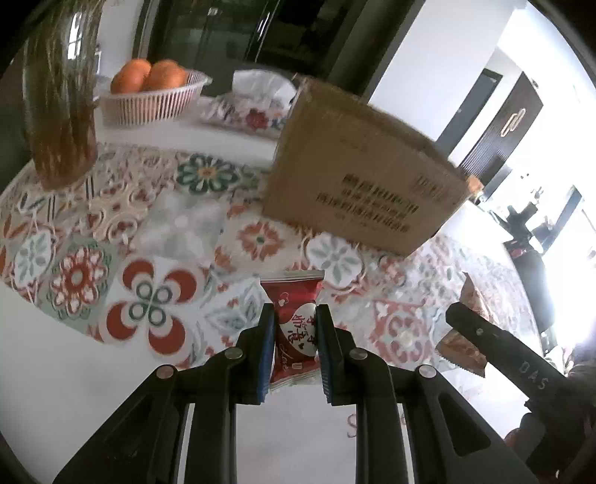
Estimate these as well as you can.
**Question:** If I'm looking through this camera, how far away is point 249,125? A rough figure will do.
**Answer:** approximately 37 cm

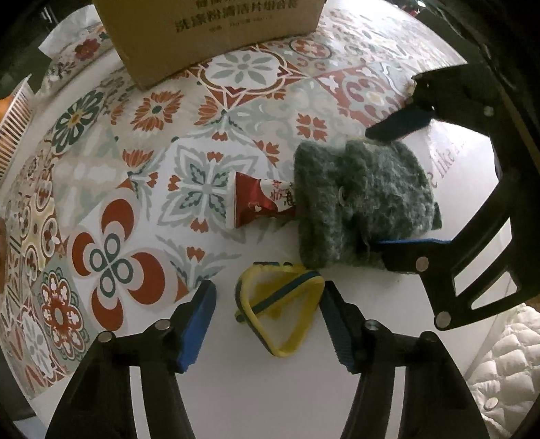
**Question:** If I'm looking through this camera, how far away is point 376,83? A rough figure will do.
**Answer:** approximately 18 cm

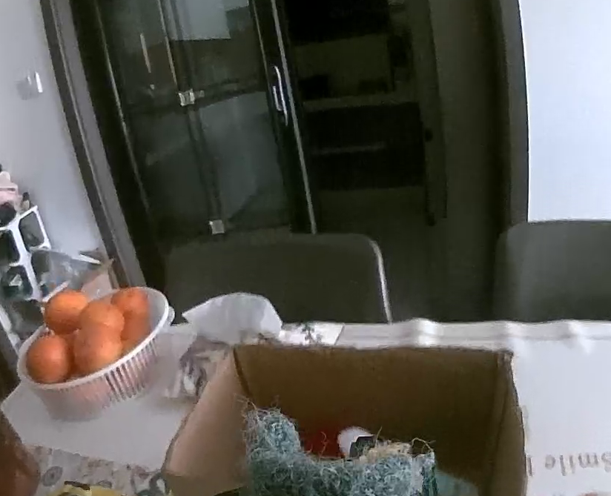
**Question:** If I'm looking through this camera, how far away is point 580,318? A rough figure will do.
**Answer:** approximately 60 cm

